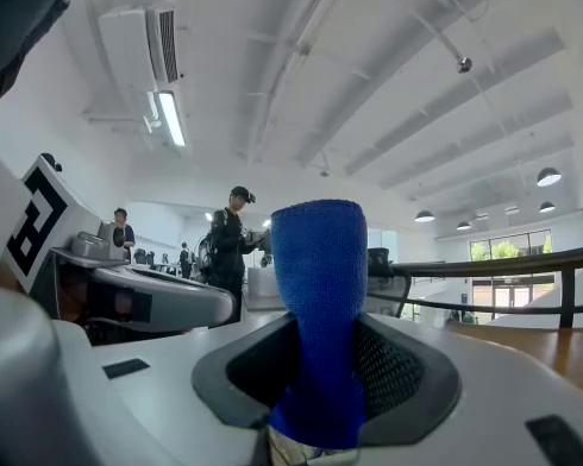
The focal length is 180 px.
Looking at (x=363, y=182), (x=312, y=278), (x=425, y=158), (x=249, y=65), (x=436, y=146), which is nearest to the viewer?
(x=312, y=278)

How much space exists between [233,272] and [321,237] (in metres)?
1.698

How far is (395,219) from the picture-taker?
5.175 metres

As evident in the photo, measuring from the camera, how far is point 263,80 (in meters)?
2.091

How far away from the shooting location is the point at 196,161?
379.0 cm

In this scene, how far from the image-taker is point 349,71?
6.237ft

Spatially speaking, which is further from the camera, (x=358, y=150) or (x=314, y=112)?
(x=358, y=150)

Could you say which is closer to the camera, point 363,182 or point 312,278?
point 312,278

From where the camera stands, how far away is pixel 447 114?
2.095 metres

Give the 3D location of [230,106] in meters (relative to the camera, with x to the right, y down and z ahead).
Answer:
(-1.088, -2.062, 2.601)

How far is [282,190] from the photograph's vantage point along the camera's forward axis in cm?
432.6

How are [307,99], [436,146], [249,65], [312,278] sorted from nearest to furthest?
[312,278] → [249,65] → [307,99] → [436,146]

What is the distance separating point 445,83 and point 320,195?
3.601 meters

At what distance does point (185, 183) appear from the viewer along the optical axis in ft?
12.219

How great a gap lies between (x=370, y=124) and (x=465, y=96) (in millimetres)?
1805

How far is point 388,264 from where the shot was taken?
0.892 metres

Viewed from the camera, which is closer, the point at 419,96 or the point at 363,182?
the point at 419,96

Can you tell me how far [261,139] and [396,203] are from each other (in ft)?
15.049

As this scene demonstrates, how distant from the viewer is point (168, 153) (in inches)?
141.95

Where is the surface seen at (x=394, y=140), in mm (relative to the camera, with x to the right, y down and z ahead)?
(2113, -1964, 3119)

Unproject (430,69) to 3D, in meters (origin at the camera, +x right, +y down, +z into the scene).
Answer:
(1.864, -2.367, 1.507)

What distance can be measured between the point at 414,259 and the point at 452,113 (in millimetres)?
4551

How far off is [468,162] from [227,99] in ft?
17.521
